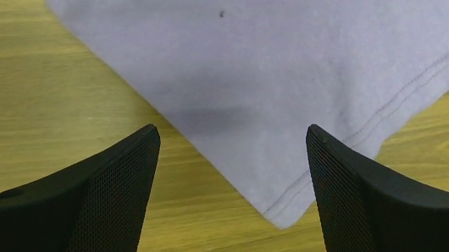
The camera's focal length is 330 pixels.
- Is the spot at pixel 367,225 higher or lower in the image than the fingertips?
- Lower
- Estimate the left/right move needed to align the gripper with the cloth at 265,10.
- Right: 0.018 metres
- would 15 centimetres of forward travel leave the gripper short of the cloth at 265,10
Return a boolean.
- False
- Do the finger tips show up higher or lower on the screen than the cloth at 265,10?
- Lower
